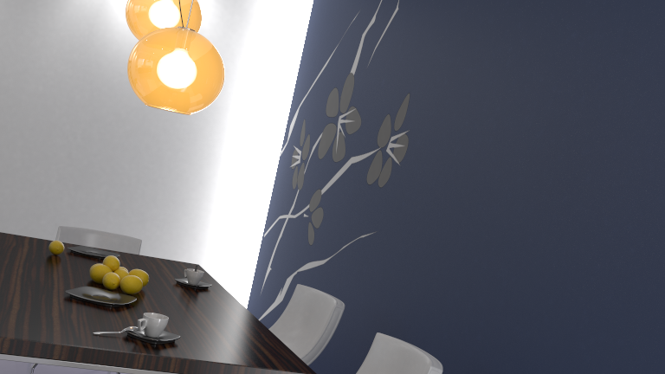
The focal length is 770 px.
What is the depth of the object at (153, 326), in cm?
244.4
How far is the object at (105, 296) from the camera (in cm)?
287.2
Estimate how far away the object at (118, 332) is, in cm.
239.6
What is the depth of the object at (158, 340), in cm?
245.3
